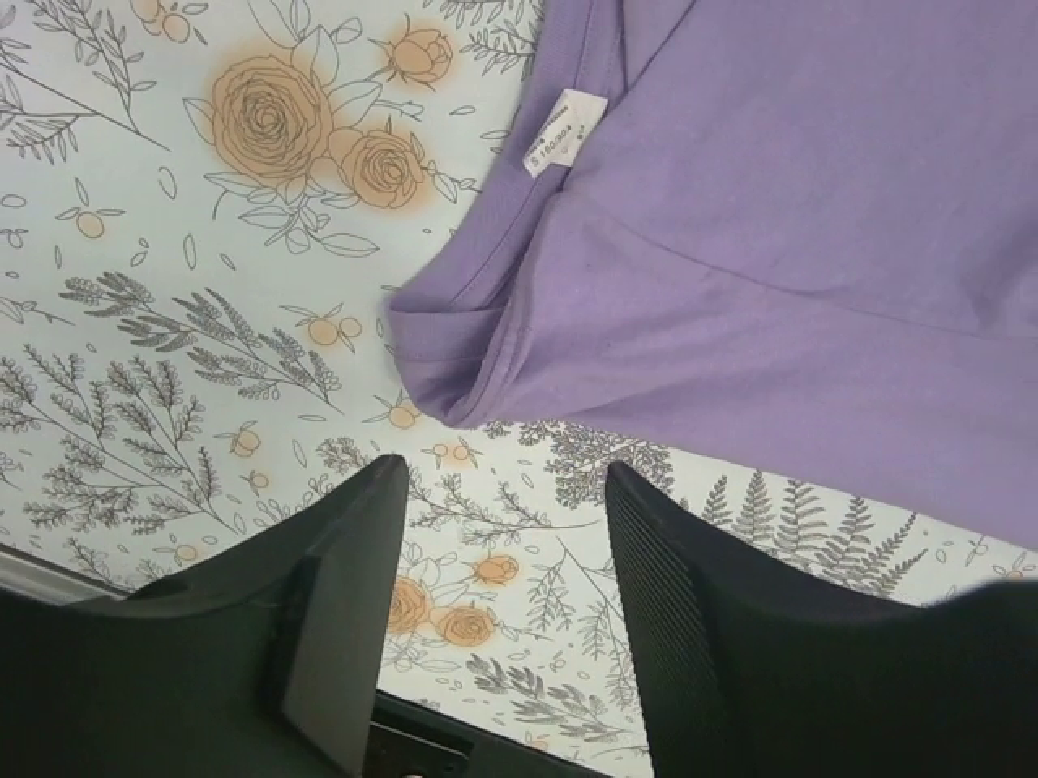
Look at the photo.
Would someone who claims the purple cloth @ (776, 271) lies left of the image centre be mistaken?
yes

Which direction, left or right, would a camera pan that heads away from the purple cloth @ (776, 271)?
left

